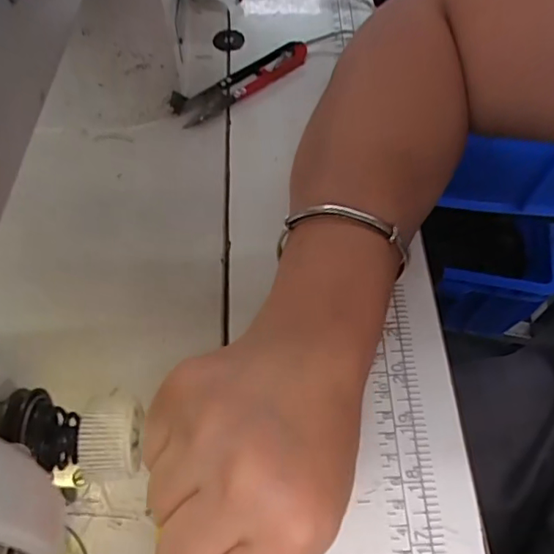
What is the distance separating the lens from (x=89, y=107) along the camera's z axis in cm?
33.4

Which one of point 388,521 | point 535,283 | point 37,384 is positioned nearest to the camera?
point 388,521

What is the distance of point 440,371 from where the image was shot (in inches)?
10.85

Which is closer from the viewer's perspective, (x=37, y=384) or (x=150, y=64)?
(x=37, y=384)

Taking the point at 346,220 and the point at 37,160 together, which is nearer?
the point at 346,220

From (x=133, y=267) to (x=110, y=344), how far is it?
0.153 feet

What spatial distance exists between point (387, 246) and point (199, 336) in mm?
106

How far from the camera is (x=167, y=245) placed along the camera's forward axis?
12.20 inches

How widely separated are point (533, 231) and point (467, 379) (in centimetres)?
46.4

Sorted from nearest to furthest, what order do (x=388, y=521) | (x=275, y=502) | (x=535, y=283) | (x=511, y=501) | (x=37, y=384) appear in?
(x=275, y=502) < (x=388, y=521) < (x=37, y=384) < (x=511, y=501) < (x=535, y=283)

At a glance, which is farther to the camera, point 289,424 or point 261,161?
point 261,161

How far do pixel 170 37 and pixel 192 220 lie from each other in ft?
0.377

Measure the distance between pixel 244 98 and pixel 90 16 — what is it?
0.110 m

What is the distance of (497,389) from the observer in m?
0.451

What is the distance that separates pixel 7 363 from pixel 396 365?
19.6 cm

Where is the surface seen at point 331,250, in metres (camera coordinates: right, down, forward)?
(0.024, -0.012, 0.240)

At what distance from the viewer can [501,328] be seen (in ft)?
2.974

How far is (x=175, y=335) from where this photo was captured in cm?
28.3

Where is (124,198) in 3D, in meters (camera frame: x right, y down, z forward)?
(-0.089, -0.046, 0.320)

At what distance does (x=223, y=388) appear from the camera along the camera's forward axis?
188 millimetres

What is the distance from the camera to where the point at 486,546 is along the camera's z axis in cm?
23.6

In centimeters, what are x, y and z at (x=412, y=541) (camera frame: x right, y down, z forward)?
(5.9, 11.4, 23.6)

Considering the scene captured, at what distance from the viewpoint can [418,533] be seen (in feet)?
0.781
